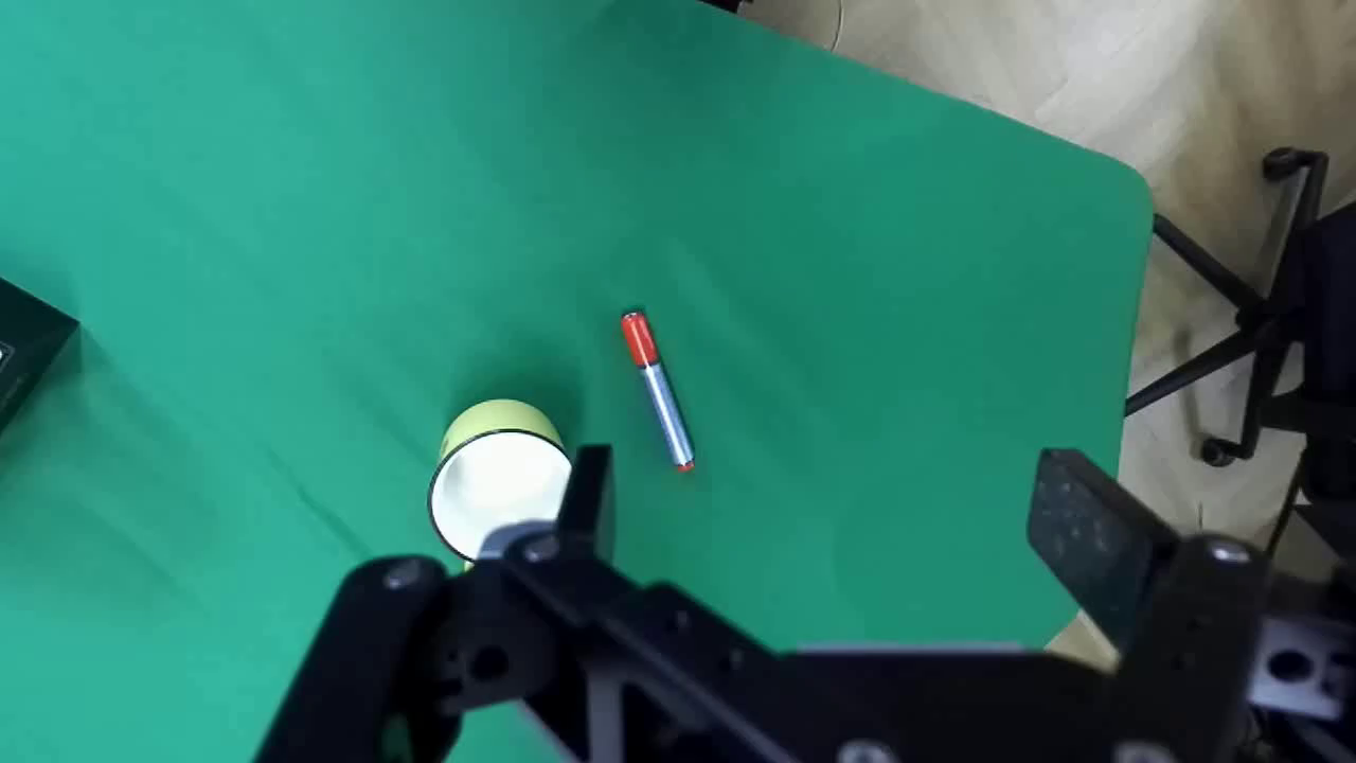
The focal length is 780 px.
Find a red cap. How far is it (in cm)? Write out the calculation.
Position in the image: (632, 321)
Edge pixels: (630, 313), (648, 365)
Size in pixels = √((648 − 630)² + (365 − 313)²) = 55 px
Physical size ≈ 4.0 cm
Depth = focal length × physical size ÷ size in pixels = 780 × 4.0 ÷ 55 = 56.7 cm
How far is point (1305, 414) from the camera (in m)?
1.334
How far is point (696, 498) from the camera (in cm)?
62.6
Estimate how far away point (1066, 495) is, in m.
0.147
